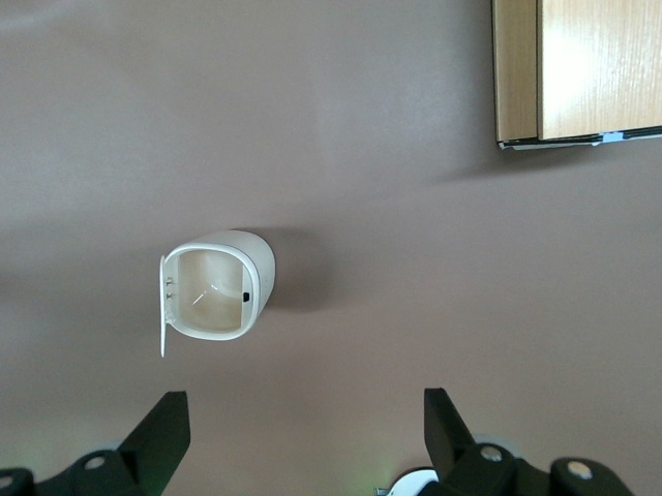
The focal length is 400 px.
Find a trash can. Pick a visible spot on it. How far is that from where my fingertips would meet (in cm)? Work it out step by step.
Where the fingertips would meet: at (310, 385), depth ≈ 15.5 cm
Trash can: at (260, 271), depth ≈ 53.2 cm
Ahead = object depth - fingertip depth = 53.2 - 15.5 = 37.7 cm
Right of the fingertips ≈ -9.1 cm
Down from the fingertips ≈ -2.4 cm
Total distance = √(ahead² + right² + down²) = √(37.7² + (-9.1)² + (-2.4)²) = 38.9 cm
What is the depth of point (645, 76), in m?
0.400
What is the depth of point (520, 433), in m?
0.676
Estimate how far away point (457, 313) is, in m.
0.636
